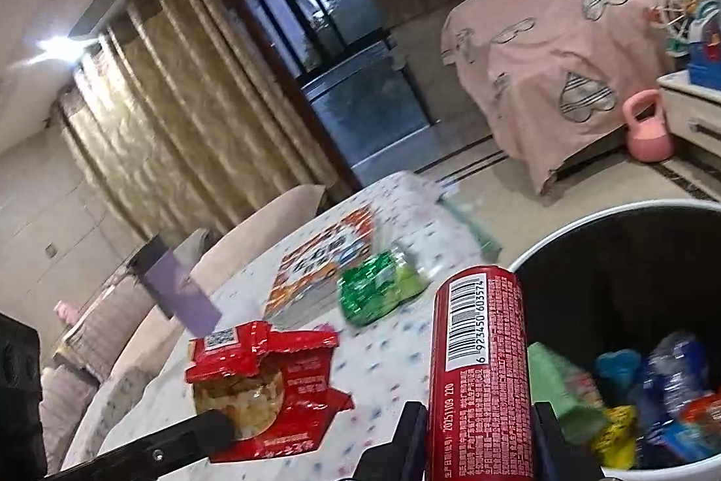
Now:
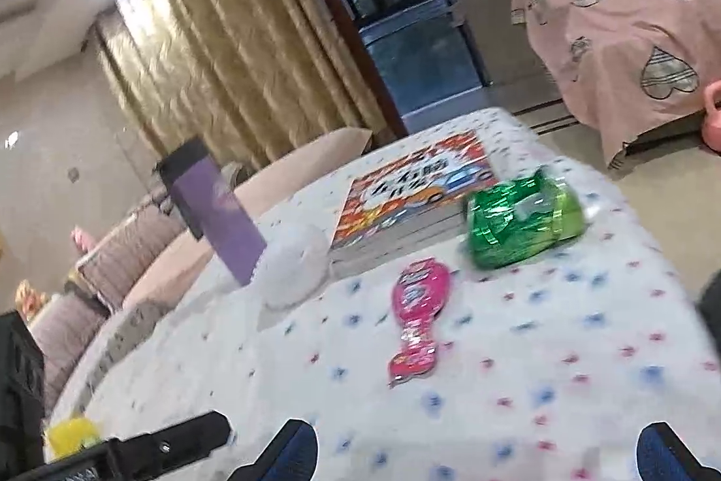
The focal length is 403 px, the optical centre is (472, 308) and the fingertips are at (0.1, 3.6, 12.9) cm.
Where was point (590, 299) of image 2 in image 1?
[414, 343]
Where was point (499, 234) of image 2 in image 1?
[361, 301]
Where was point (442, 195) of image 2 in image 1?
[335, 270]
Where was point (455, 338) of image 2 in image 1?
[335, 379]
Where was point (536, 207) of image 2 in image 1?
[387, 276]
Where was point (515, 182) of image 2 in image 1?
[379, 256]
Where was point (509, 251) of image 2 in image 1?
[368, 313]
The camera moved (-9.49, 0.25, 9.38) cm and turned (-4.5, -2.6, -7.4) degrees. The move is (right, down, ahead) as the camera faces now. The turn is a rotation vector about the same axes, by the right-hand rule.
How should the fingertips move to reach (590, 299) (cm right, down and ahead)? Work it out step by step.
Same point in image 1: (414, 343)
Lens distortion: small
Without the rotation = (414, 343) rotated by (4.5, 2.6, 7.4) degrees = (431, 305)
Disparity in x = 431 - 590 = -159 px
Pixels from centre = 431 - 472 = -41 px
Depth = (focal length * move right - pixels from centre * move ahead) / disparity = (403 * (-9.49) - (-41) * 9.38) / (-159) = (-3824.47 - (-384.58)) / (-159) = -3439.89 / (-159) = 21.6 cm
Right of the camera: about 6.5 cm
Down from the camera: about -0.5 cm
Offset = (right, down, depth) - fingertips = (6.5, -0.5, 21.6) - (0.1, 3.6, 12.9) = (6.4, -4.1, 8.7) cm
Would closing now pinch that exact spot? no
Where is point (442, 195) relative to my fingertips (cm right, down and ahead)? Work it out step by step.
Same point in image 1: (335, 270)
Lens distortion: too large to triangulate
Depth by eye: about 32.1 cm
Right of the camera: about -2.5 cm
Down from the camera: about -9.3 cm
Offset = (right, down, depth) - fingertips = (-2.5, -9.3, 32.1) - (0.1, 3.6, 12.9) = (-2.6, -12.9, 19.2) cm
Would closing now pinch that exact spot? no
